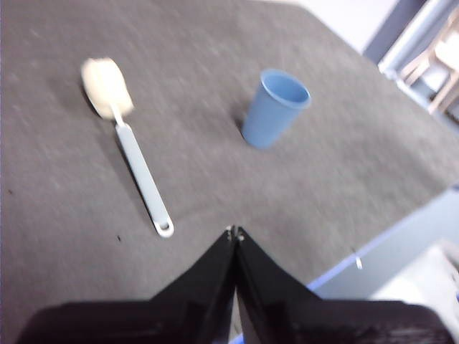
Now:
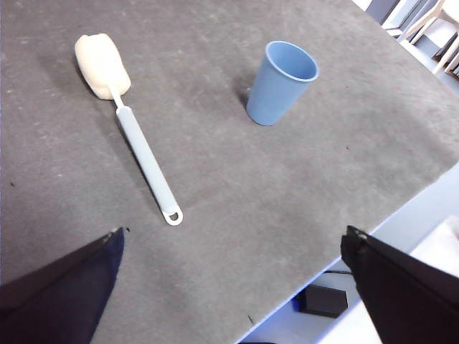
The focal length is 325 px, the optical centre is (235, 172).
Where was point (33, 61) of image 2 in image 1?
[42, 82]
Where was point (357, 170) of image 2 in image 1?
[349, 193]
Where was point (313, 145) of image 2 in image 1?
[305, 168]
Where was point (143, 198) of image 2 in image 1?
[136, 209]
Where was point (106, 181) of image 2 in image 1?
[101, 192]
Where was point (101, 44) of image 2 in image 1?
[106, 68]
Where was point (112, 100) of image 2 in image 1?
[114, 120]
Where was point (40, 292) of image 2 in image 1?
on the gripper
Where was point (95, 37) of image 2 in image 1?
[101, 62]
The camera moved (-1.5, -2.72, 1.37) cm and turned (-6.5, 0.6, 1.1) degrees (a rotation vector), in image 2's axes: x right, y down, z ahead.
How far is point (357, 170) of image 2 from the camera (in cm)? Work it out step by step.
Match in image 1: (349, 193)
Lens distortion: small
Corrected for the turn = (349, 193) rotated by (6.5, -0.6, -1.1) degrees = (345, 154)
Shift in y = 154 - 170 = -16 px
Pixels from centre = 154 - 172 = -18 px
Depth = (focal length × move down - pixels from centre × move ahead) / shift = (325 × (-2.72) - (-18) × 1.37) / (-16) = (-884 - (-24.66)) / (-16) = -859.34 / (-16) = 53.7 cm
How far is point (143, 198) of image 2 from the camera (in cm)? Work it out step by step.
Match in image 1: (136, 209)
Lens distortion: small
Corrected for the turn = (136, 209) rotated by (6.5, -0.6, -1.1) degrees = (133, 174)
Shift in y = 174 - 198 = -24 px
Pixels from centre = 174 - 172 = 2 px
Depth = (focal length × move down - pixels from centre × move ahead) / shift = (325 × (-2.72) - 2 × 1.37) / (-24) = (-884 - 2.74) / (-24) = -886.74 / (-24) = 36.9 cm
